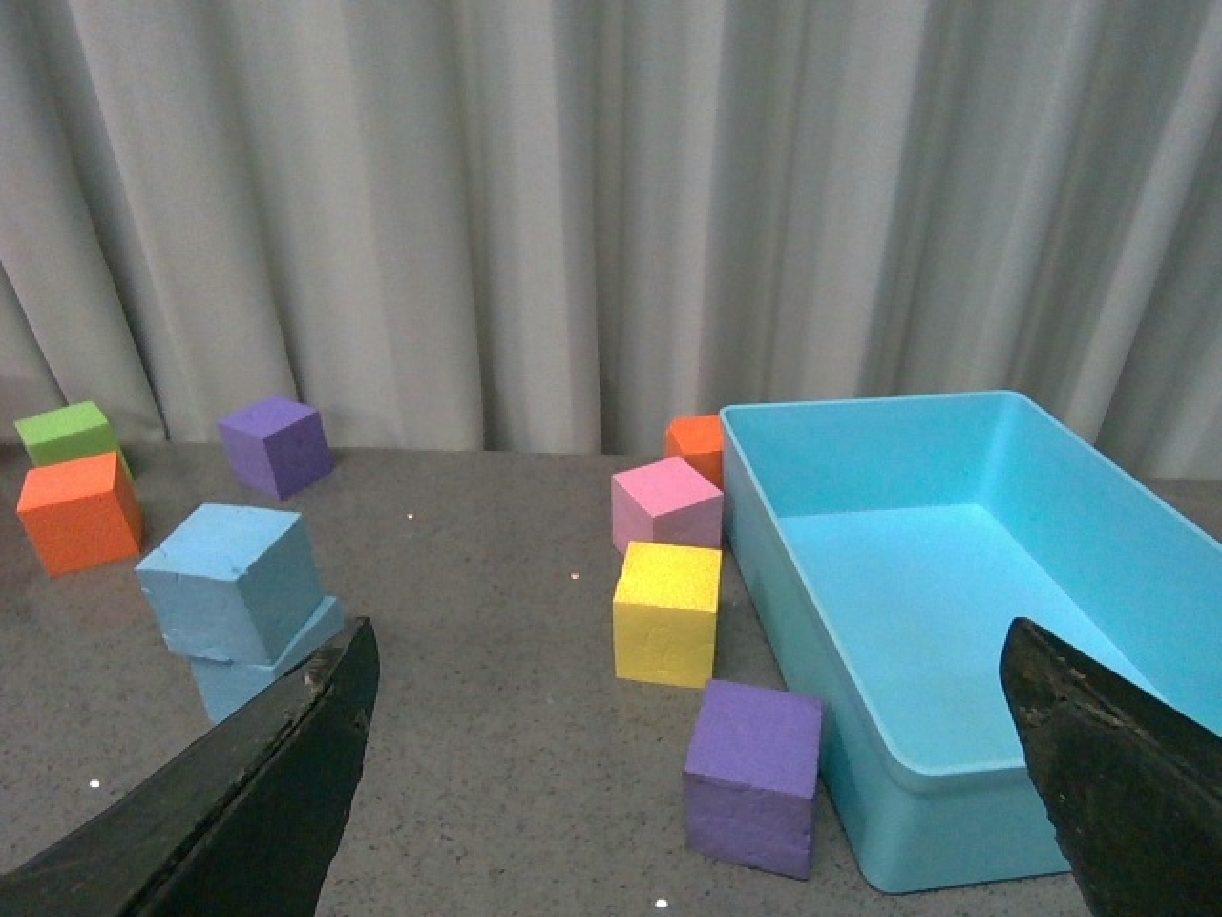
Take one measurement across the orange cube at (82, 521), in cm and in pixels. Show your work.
Actual size ≈ 8.0 cm
Edges: (66, 463), (94, 564)
Size in pixels = √((94 − 66)² + (564 − 463)²) = 105 px
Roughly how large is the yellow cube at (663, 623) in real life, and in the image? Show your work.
Actual size ≈ 8.3 cm
Edges: (658, 683), (671, 545)
Size in pixels = √((671 − 658)² + (683 − 545)²) = 139 px
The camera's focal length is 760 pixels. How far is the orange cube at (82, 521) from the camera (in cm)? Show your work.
Depth = focal length × actual size / size in pixels = 760 × 8.0 / 105 = 57.9 cm
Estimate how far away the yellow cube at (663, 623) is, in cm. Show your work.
Depth = focal length × actual size / size in pixels = 760 × 8.3 / 139 = 45.4 cm
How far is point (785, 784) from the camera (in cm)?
32.6
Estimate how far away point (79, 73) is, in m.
0.576
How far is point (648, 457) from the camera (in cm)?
71.3
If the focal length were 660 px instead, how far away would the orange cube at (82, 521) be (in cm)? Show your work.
Depth = focal length × actual size / size in pixels = 660 × 8.0 / 105 = 50.3 cm
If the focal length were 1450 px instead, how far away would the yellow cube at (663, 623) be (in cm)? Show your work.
Depth = focal length × actual size / size in pixels = 1450 × 8.3 / 139 = 86.6 cm
